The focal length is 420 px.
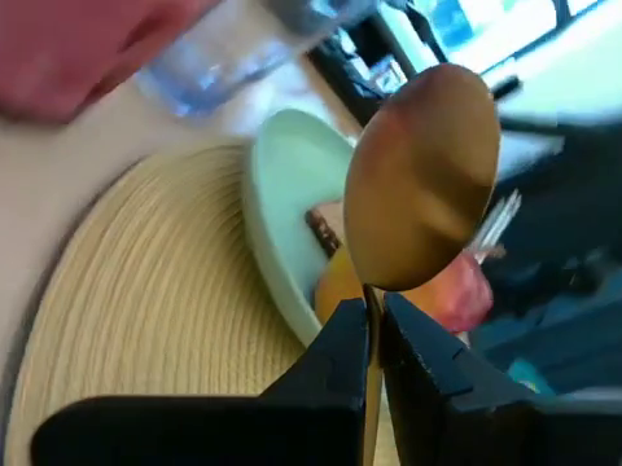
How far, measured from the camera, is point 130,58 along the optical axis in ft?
0.410

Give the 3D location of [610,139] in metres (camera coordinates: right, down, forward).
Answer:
(0.376, -0.118, 0.504)

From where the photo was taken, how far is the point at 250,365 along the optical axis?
18.0cm

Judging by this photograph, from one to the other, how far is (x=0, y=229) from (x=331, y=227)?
0.554ft

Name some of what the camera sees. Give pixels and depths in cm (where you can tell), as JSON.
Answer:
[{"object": "gold spoon", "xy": [425, 183], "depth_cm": 8.6}, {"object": "handle", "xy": [369, 401]}]

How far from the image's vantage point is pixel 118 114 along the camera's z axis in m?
0.190

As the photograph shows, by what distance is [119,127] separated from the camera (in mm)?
186

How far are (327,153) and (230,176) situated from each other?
0.096 metres

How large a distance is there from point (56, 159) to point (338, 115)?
0.341m

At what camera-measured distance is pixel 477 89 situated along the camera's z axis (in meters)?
0.080

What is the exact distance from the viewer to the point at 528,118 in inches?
22.35

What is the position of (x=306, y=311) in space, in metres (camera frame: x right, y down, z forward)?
(-0.002, 0.033, 0.176)

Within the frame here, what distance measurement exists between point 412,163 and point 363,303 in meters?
0.034

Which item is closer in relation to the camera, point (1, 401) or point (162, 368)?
point (1, 401)

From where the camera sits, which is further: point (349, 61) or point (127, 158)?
point (349, 61)

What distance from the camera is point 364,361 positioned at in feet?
0.224

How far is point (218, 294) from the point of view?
18.3 centimetres

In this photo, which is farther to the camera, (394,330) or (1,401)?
(1,401)
